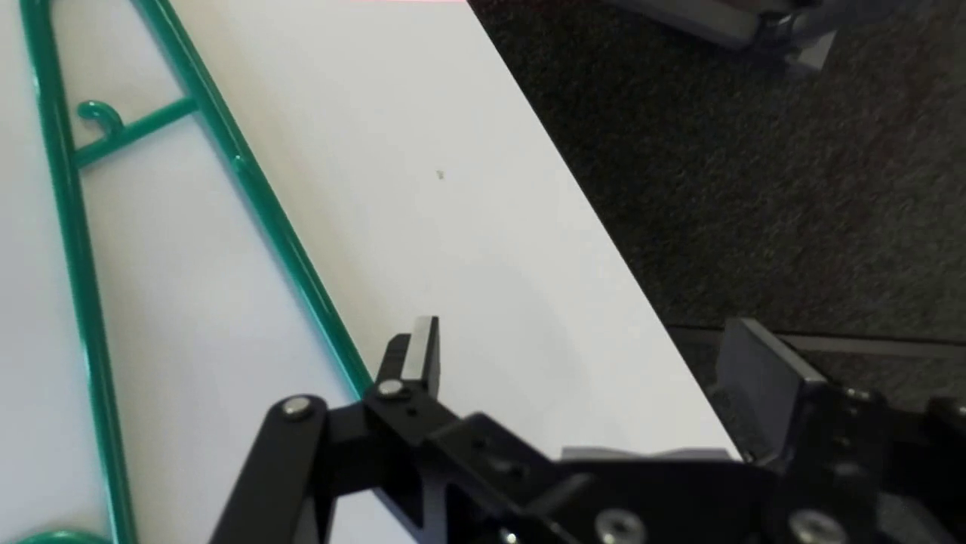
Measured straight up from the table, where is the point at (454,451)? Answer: 11.3 cm
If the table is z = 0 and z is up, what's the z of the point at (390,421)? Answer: 9.6 cm
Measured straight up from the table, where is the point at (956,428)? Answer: 10.7 cm
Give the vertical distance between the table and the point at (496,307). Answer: 0.0 cm
